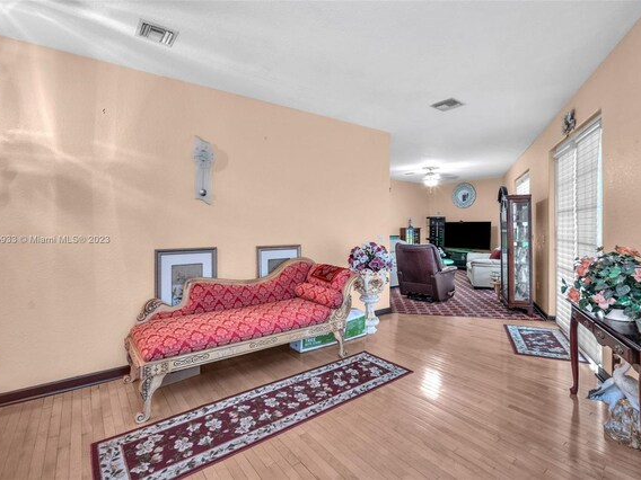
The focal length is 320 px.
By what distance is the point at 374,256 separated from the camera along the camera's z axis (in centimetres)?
415

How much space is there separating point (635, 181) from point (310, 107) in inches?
125

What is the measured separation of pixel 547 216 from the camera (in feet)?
14.9

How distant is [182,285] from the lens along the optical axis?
3.23m

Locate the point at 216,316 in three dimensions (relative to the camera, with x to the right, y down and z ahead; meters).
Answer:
(-0.96, 0.70, 3.00)

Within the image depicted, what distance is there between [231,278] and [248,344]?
90 cm

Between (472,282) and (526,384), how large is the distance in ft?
15.3

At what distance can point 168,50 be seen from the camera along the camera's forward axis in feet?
8.97

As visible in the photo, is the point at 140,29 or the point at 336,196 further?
the point at 336,196

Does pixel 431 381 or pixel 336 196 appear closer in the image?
pixel 431 381

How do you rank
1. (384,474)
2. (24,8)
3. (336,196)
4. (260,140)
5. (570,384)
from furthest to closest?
(336,196) > (260,140) > (570,384) > (24,8) > (384,474)

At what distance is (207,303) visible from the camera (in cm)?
323

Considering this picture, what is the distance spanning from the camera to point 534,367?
3.06 meters

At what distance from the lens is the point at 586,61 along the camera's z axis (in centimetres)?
280

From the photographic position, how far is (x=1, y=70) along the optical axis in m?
2.55

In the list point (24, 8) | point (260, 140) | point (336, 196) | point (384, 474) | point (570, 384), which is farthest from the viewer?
point (336, 196)

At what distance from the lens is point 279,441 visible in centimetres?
208

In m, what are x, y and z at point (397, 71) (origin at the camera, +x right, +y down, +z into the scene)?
(0.73, -1.60, 3.05)

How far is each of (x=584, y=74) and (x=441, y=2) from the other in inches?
76.7

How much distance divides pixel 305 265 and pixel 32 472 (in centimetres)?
275

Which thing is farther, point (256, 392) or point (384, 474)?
point (256, 392)

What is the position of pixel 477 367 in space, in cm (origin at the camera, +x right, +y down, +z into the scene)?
(152, 123, 308)

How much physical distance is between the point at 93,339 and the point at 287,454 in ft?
6.77
